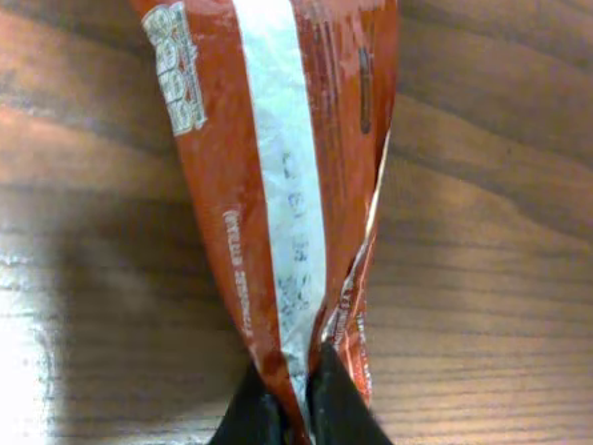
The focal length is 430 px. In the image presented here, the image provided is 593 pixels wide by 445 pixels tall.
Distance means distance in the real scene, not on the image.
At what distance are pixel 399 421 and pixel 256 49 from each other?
9.8 centimetres

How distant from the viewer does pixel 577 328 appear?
0.433 ft

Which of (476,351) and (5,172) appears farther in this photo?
(476,351)

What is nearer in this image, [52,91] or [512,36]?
[52,91]

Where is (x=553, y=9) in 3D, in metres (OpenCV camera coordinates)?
(0.072, -0.059, 0.122)

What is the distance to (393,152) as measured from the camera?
109mm

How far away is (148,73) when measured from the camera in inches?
3.55

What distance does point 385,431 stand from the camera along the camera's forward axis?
113 millimetres

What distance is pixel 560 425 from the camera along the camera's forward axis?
0.13 metres

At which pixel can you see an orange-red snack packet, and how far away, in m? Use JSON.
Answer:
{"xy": [264, 149], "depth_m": 0.073}

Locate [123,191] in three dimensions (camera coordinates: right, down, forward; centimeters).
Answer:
(-3.6, -0.7, 9.0)

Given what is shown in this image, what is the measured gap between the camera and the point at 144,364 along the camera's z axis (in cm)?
9.3

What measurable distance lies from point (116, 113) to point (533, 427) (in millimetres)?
143

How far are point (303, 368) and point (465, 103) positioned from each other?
0.266 feet

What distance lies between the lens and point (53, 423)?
0.09 meters

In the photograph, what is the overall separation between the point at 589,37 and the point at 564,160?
0.04 metres

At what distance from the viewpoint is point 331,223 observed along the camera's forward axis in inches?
3.14

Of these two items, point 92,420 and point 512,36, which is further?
point 512,36
